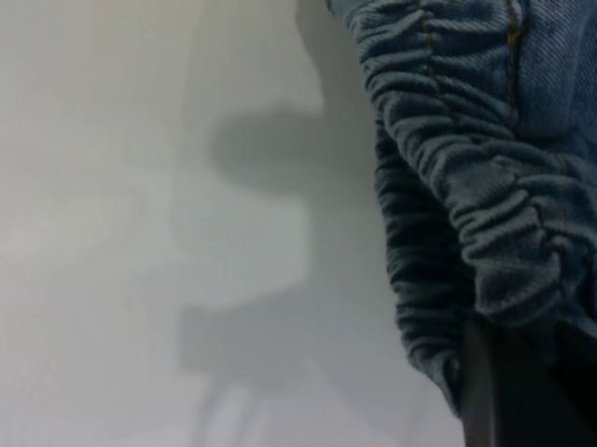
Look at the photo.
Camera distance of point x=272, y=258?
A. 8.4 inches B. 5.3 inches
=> A. 8.4 inches
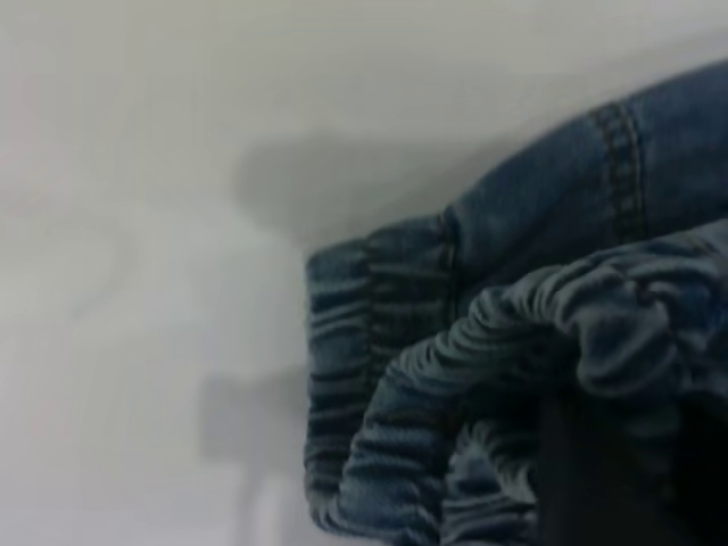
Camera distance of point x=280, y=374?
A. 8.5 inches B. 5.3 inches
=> A. 8.5 inches
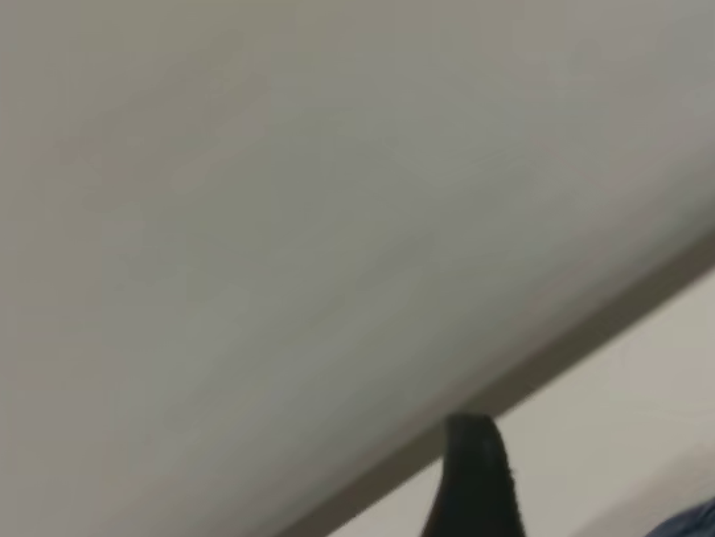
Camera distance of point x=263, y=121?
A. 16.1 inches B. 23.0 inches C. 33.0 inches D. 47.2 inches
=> A. 16.1 inches
